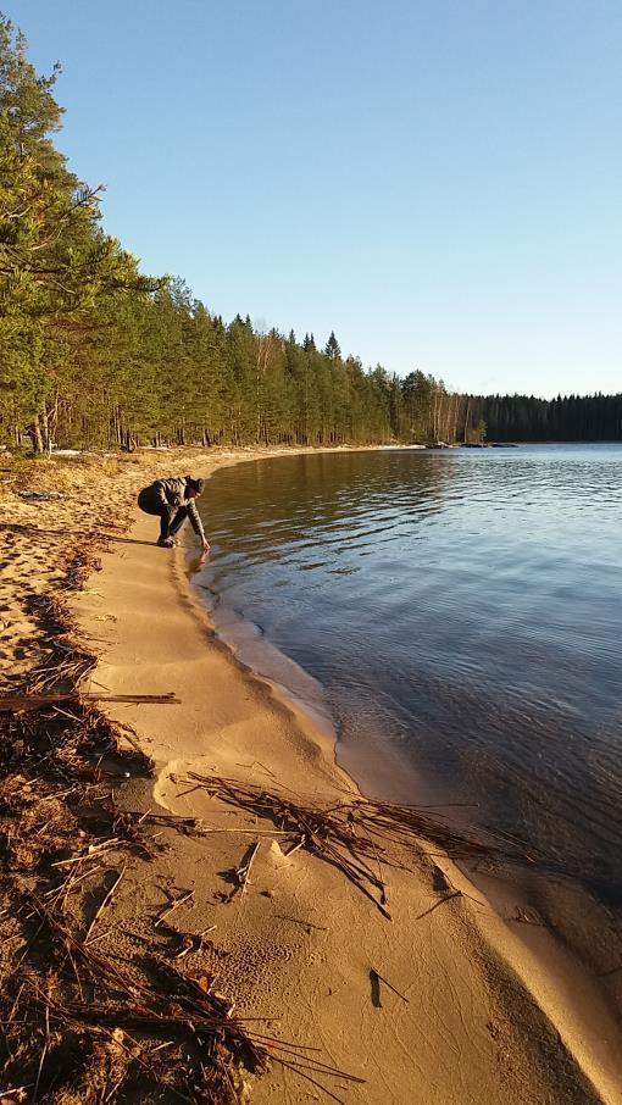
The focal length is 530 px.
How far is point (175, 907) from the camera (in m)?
2.881
